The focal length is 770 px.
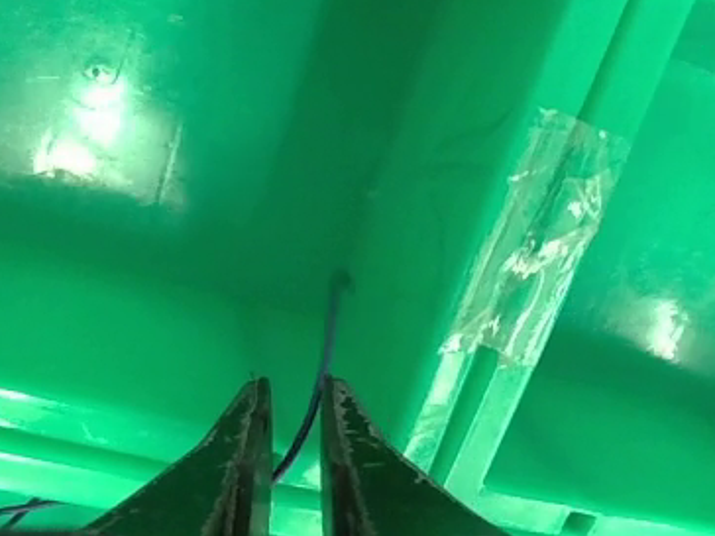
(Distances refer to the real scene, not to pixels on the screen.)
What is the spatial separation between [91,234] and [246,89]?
0.057m

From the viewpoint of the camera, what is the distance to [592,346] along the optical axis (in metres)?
0.245

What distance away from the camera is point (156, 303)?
0.195 m

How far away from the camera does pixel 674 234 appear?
238 mm

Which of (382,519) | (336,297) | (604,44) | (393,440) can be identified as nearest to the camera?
(382,519)

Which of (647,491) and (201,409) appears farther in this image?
(647,491)

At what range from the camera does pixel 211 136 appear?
20.3 cm

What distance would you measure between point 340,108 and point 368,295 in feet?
0.170

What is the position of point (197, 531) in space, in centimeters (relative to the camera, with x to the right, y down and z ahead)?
(-1.6, 2.7, 7.7)

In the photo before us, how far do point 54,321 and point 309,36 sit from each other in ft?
0.314

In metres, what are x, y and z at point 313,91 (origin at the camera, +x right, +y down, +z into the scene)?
(-0.012, -0.046, 0.205)

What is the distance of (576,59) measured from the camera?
0.134 meters

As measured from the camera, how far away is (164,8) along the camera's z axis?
19.1 centimetres

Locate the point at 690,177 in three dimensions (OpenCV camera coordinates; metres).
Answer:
(0.097, -0.026, 0.233)

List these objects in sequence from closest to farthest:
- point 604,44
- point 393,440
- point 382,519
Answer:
point 382,519 < point 604,44 < point 393,440

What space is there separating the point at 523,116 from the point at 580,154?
0.50 inches

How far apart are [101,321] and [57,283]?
0.020m

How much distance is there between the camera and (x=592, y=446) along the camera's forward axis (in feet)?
0.652

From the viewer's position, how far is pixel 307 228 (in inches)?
8.50

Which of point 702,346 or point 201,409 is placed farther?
point 702,346

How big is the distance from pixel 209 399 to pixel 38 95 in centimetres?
9.4

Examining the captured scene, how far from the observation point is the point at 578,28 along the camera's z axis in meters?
0.132

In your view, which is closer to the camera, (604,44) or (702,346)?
(604,44)
